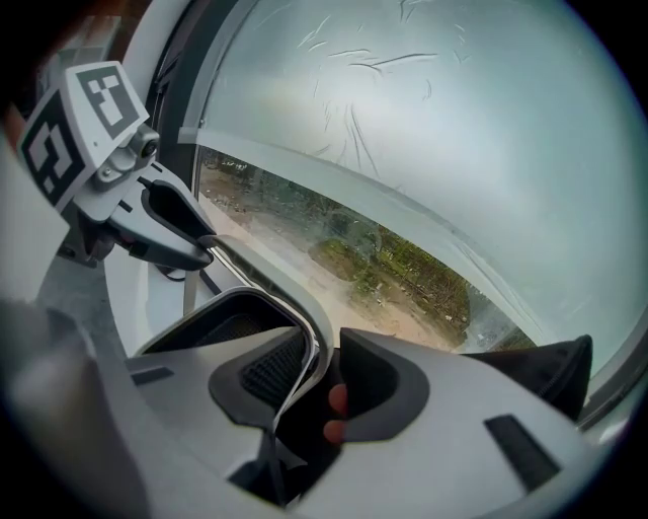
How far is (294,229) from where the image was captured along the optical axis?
0.414 m

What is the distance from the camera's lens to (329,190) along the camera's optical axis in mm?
212

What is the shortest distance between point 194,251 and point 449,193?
276mm

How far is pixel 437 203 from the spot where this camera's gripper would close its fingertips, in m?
0.192

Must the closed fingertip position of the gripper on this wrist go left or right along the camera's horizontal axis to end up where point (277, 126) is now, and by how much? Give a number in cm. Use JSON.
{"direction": "left", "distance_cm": 7.0}

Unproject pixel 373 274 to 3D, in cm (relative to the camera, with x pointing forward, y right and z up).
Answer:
(34.5, 11.6, -4.2)

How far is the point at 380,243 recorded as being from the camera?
1.015 feet

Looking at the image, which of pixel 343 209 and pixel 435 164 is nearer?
pixel 435 164

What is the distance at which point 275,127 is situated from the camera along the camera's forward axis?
0.699 feet

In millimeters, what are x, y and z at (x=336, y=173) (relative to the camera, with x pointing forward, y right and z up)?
(199, 19, 115)

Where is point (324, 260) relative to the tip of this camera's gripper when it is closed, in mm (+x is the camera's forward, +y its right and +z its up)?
(294, 11, 43)

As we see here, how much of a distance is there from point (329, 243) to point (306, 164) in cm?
19.9

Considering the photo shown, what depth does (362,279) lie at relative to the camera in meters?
0.364

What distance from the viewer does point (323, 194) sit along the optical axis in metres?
0.219

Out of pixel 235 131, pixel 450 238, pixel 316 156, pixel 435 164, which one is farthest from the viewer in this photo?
pixel 235 131

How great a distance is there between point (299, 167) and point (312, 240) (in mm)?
202

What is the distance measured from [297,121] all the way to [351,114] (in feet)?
0.294

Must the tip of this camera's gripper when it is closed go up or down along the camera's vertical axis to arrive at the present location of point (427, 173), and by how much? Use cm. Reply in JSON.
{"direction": "up", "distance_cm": 15.0}

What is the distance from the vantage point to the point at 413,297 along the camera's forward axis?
12.32 inches

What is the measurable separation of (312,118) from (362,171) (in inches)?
4.61

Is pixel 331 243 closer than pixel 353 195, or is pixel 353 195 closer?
pixel 353 195

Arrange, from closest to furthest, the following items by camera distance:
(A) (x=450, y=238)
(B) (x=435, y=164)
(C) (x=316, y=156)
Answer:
(B) (x=435, y=164)
(A) (x=450, y=238)
(C) (x=316, y=156)

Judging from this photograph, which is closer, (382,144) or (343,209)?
(382,144)

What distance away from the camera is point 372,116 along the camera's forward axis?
0.489 feet

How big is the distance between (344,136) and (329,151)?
30 millimetres

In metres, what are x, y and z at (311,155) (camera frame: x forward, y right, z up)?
(0.206, -0.018, 0.151)

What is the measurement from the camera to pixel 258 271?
115 millimetres
